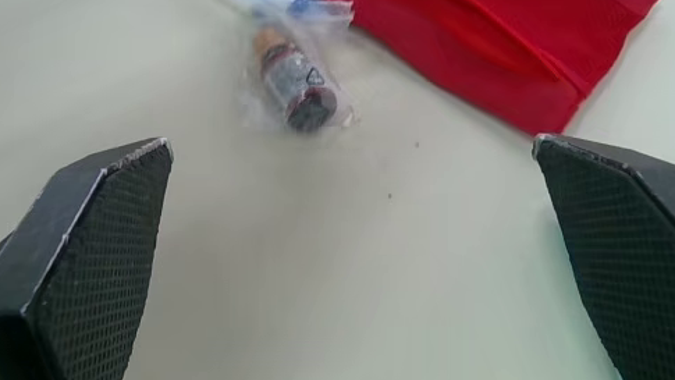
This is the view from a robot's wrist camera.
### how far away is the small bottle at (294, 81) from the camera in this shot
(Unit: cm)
27 centimetres

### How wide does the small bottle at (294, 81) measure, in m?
0.03 metres

